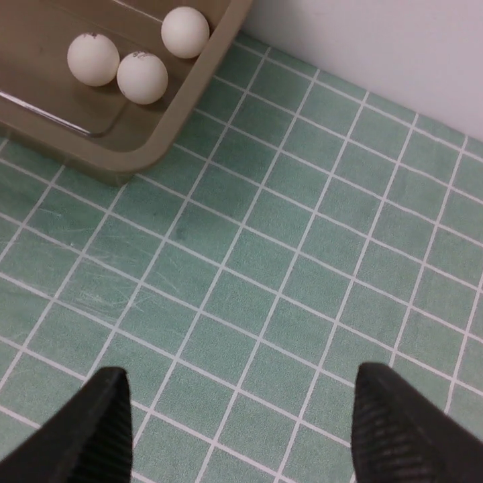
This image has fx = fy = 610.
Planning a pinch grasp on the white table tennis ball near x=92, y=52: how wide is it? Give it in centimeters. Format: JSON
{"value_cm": 3.9}
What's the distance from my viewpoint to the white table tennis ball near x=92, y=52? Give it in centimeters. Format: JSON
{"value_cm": 46.3}
